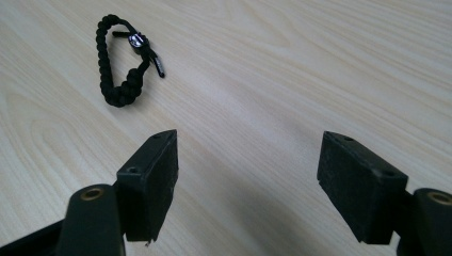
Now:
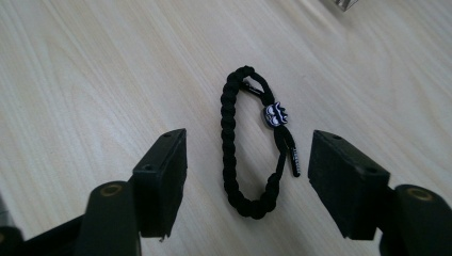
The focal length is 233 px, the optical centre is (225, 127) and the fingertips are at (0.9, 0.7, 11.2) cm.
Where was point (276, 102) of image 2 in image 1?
[136, 31]
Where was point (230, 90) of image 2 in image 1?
[100, 31]
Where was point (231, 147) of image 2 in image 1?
[107, 68]
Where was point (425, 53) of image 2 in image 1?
out of view
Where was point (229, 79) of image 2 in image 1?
[99, 25]
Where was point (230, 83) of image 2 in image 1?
[99, 27]
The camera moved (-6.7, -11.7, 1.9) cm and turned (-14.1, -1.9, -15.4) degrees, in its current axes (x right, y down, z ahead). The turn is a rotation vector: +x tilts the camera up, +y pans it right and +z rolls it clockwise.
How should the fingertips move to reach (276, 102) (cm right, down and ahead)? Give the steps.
Match in image 1: (136, 31)
Lens distortion: small
With the camera's turn undone = (136, 31) rotated by (14.1, 1.9, 15.4) degrees = (172, -67)
Disparity in y = -67 - 102 = -169 px
Pixels from centre = -67 - 127 = -194 px
Depth = (focal length · move down - pixels from centre · move ahead) / disparity = (233 · (-11.7) - (-194) · 1.9) / (-169) = (-2726.1 - (-368.6)) / (-169) = -2357.5 / (-169) = 13.9 cm
Right of the camera = (x - centre x) · depth / focal length = (276 - 225) · 13.9 / 233 = 3.0 cm
Down from the camera = (y - centre y) · depth / focal length = (102 - 127) · 13.9 / 233 = -1.5 cm
From the fingertips = (right, down, depth) - fingertips = (3.0, -1.5, 13.9) - (0.9, 0.7, 11.2) = (2.1, -2.2, 2.7) cm
Would the fingertips close on that exact spot? no
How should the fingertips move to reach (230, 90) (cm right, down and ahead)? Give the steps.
Match in image 1: (100, 31)
Lens distortion: small
With the camera's turn undone = (100, 31) rotated by (14.1, 1.9, 15.4) degrees = (132, -78)
Disparity in y = -78 - 90 = -168 px
Pixels from centre = -78 - 127 = -205 px
Depth = (focal length · move down - pixels from centre · move ahead) / disparity = (233 · (-11.7) - (-205) · 1.9) / (-168) = (-2726.1 - (-389.5)) / (-168) = -2336.6 / (-168) = 13.9 cm
Right of the camera = (x - centre x) · depth / focal length = (230 - 225) · 13.9 / 233 = 0.3 cm
Down from the camera = (y - centre y) · depth / focal length = (90 - 127) · 13.9 / 233 = -2.2 cm
From the fingertips = (right, down, depth) - fingertips = (0.3, -2.2, 13.9) - (0.9, 0.7, 11.2) = (-0.6, -2.9, 2.7) cm
Would the fingertips close on that exact spot? no
